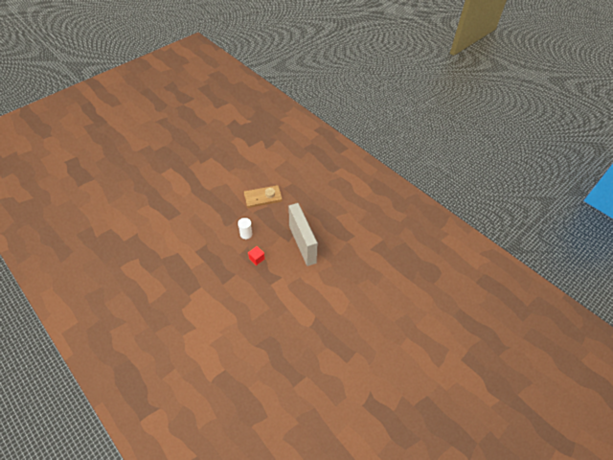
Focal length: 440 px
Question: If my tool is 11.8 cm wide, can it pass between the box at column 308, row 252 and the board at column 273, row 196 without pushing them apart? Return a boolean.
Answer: False

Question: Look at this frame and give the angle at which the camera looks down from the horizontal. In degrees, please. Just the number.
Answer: 53

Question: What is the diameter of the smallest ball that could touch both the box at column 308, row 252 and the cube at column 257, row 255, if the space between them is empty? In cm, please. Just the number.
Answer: 7.5

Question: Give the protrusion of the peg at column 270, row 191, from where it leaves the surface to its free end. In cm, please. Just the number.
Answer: 1.1

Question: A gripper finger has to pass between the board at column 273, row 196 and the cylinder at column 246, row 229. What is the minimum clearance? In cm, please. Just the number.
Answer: 5.9

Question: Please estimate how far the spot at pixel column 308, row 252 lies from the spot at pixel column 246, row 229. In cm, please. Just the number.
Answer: 14.6

